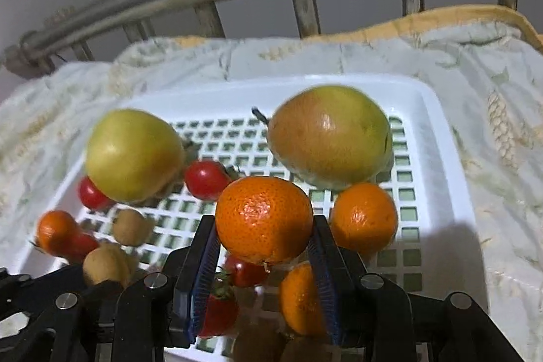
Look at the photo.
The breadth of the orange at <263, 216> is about 35 mm.
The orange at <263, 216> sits 99 mm from the camera.
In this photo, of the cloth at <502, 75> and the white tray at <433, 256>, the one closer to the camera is the white tray.
